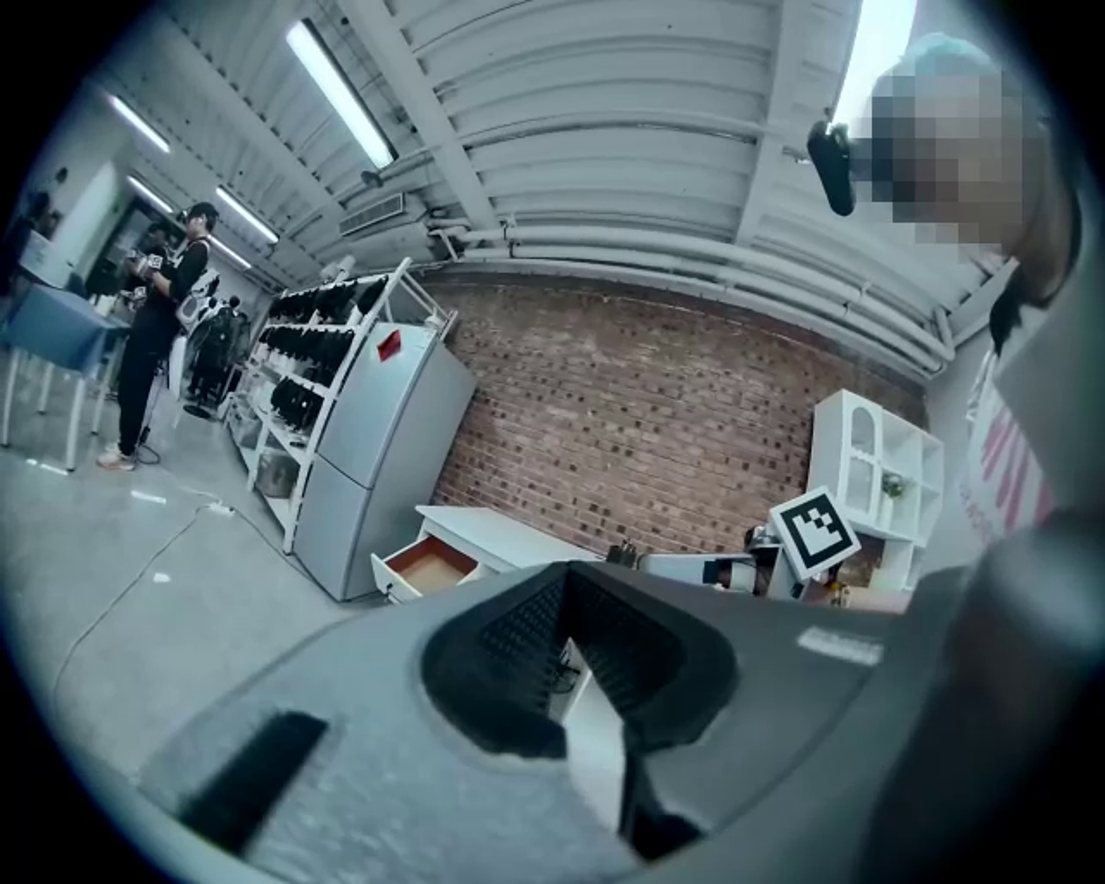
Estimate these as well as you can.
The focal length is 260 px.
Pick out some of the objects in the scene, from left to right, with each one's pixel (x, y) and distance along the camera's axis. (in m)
1. grey refrigerator: [385, 441], 1.104 m
2. red paper: [391, 344], 1.207 m
3. white drawer cabinet: [453, 546], 0.948 m

